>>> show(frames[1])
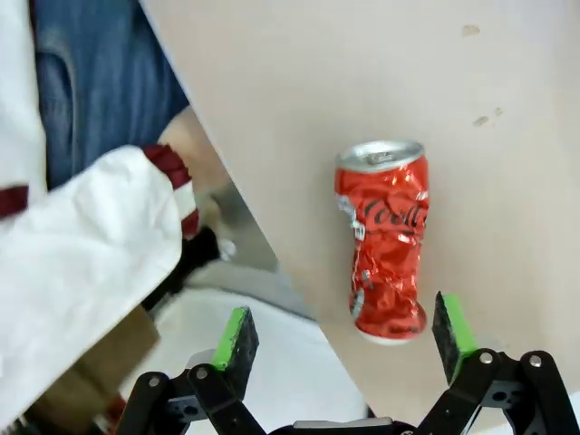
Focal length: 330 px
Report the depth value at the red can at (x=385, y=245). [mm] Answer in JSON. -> {"value_mm": 181}
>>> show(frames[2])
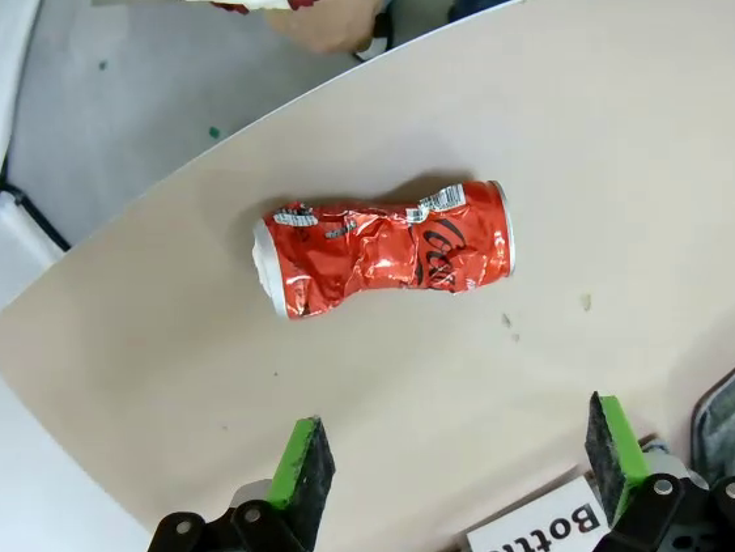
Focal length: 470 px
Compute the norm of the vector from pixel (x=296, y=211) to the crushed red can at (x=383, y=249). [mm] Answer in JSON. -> {"value_mm": 46}
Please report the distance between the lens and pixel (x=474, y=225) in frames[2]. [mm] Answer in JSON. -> {"value_mm": 218}
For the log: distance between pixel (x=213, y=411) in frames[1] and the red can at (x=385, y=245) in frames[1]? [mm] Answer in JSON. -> {"value_mm": 134}
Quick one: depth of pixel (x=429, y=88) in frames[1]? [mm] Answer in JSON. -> {"value_mm": 178}
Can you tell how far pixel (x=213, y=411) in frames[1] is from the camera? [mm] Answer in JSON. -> {"value_mm": 77}
